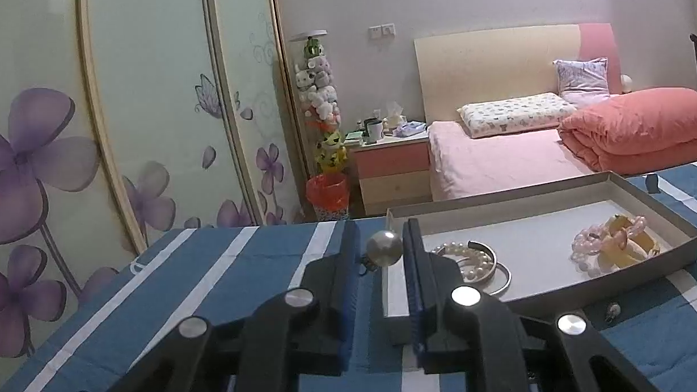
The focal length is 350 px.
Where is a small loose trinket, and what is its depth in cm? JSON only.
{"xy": [613, 308], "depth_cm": 21.9}
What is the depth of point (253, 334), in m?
0.063
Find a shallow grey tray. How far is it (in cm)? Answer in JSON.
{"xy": [666, 221], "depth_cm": 28.8}
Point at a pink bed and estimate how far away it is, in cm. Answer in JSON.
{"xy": [496, 161], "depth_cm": 144.7}
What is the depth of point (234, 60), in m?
1.567
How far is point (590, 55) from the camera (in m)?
2.041
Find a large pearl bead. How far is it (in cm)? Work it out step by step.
Location: (385, 248)
Edges: (384, 230), (384, 268)
Apparent span = 268 - 230 = 38 px
Physical span ~ 1.3 cm
Depth = focal length * physical span / apparent span = 350 * 1.3 / 38 = 12.0 cm
